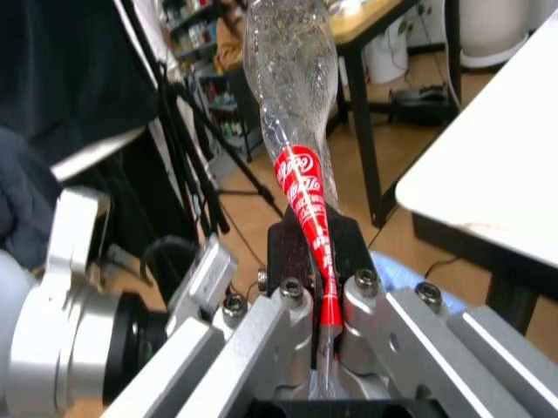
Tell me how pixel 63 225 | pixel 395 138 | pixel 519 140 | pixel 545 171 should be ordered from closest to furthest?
pixel 63 225
pixel 545 171
pixel 519 140
pixel 395 138

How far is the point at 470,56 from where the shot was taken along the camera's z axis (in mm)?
2003

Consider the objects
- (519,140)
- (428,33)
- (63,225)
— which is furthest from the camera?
(428,33)

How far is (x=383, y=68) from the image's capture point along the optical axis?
2.553 metres

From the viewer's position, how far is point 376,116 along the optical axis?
223.9 centimetres

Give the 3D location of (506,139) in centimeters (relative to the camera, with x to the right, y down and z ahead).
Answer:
(24.7, -5.3, 30.5)

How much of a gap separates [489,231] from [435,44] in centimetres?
286.2

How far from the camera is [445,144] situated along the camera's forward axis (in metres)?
0.341

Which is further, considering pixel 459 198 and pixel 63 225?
pixel 459 198

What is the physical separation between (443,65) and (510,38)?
0.494 meters

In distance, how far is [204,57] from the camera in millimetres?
2868

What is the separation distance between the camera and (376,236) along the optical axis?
4.591 feet

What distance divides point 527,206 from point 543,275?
0.154 ft

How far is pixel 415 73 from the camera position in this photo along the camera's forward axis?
97.07 inches

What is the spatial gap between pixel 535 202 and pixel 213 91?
2.958m

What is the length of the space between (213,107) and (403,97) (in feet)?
6.227

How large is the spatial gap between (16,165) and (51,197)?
205mm

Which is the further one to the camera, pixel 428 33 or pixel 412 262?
pixel 428 33

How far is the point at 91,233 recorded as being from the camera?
0.224 metres

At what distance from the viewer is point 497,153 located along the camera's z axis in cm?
29.6

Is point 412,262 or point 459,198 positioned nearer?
point 459,198

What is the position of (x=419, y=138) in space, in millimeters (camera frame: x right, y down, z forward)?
(915, -321, 1821)

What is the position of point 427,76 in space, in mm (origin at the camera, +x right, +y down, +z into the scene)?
(1239, -800, 2335)
